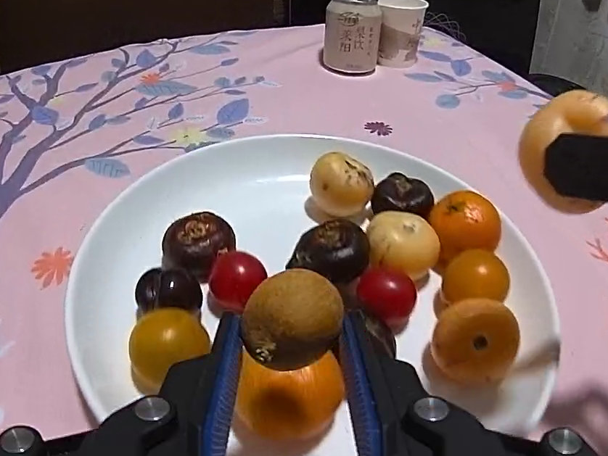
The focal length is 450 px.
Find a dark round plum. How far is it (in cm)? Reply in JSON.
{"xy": [160, 286], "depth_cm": 20.5}
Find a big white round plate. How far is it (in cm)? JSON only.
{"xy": [253, 181], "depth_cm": 30.6}
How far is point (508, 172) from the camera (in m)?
0.362
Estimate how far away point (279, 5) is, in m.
1.276
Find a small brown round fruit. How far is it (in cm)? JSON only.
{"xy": [294, 315], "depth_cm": 11.0}
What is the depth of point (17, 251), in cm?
26.3
